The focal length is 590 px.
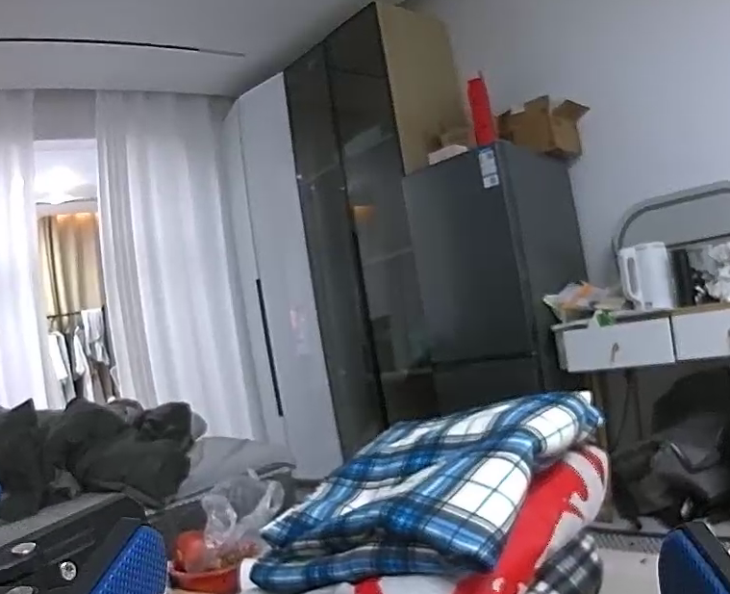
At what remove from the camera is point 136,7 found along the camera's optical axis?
7.254ft

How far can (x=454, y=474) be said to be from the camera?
38.7cm

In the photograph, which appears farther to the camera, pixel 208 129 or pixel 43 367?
pixel 208 129

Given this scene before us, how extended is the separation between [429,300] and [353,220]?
54.9 centimetres

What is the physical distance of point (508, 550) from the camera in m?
0.373

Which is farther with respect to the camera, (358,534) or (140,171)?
(140,171)

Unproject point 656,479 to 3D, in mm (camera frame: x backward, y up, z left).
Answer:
(-1656, -572, -923)

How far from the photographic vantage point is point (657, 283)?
1.562 m

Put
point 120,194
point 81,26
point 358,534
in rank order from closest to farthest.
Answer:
point 358,534 < point 81,26 < point 120,194

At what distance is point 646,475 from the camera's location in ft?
5.573

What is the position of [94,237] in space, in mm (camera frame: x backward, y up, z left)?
(-2707, 312, 1336)

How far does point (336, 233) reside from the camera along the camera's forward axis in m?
2.579

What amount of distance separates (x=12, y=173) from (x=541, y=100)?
7.810 feet

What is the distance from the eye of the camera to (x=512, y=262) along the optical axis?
1883 mm

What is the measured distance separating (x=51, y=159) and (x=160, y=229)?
2.270 ft

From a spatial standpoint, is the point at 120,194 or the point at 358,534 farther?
the point at 120,194

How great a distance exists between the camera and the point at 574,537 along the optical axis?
18.09 inches

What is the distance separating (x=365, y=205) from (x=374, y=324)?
1.629 feet

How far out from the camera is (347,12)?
261.9 cm

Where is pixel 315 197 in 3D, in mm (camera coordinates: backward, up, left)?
(-2673, 451, 225)

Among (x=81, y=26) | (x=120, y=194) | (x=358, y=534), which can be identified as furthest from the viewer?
(x=120, y=194)

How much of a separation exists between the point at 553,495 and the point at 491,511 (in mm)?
106

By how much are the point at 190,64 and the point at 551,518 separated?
296.1 cm
